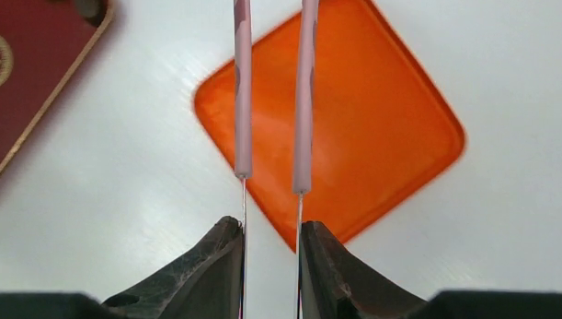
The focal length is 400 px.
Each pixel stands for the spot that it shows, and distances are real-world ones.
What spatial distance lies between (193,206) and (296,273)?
0.109 meters

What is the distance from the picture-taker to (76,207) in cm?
34.8

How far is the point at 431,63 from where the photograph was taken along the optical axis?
1.181 ft

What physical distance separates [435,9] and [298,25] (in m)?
0.125

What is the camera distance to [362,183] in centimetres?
35.1

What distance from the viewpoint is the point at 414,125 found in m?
0.355

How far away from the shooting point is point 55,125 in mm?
351

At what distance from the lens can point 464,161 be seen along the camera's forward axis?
35.6cm

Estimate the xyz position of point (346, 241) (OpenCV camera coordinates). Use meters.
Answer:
(0.058, 0.072, 0.349)

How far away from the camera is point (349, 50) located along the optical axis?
357 mm

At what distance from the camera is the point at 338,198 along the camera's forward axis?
0.350 m

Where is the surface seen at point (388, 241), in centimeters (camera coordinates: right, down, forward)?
(9.6, 7.3, 35.2)

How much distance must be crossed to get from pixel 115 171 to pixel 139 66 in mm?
95

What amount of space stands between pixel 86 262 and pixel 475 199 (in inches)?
13.85

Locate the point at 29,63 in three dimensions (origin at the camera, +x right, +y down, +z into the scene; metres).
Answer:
(-0.222, -0.085, 0.350)

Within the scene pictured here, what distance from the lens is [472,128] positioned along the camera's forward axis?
0.358m

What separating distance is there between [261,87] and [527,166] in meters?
0.250

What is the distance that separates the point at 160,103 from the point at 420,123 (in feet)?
0.761
